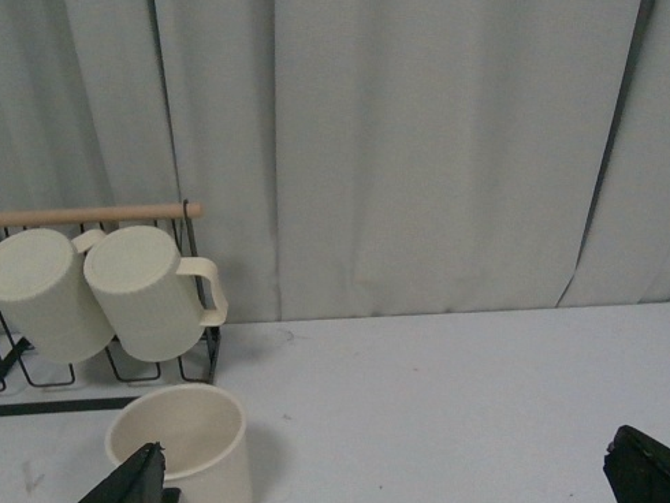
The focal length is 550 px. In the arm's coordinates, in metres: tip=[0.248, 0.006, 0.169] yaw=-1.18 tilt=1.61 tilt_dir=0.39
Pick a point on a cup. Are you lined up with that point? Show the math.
Cup: pixel (196, 420)
Where the gripper would land if it went straight down: below the image
Gap right in the image ≈ -0.112 m
Gap up in the image ≈ 0.262 m
Image right, in the arm's axes = (cos(yaw), sin(yaw)) = (cos(-1.18), sin(-1.18)) = (0.381, -0.925)
Image up, in the arm's axes = (-sin(yaw), cos(yaw)) = (0.925, 0.381)
Move = gap right × image right + gap up × image up = -0.112 × (0.381, -0.925) + 0.262 × (0.925, 0.381) = (0.200, 0.203) m
Target = tip + move = (0.248, 0.006) + (0.200, 0.203) = (0.448, 0.209) m
Distance to move = √(0.200² + 0.203²) = 0.285 m
Lined up (within 0.02 m)? 0.285 ≥ 0.02, so no
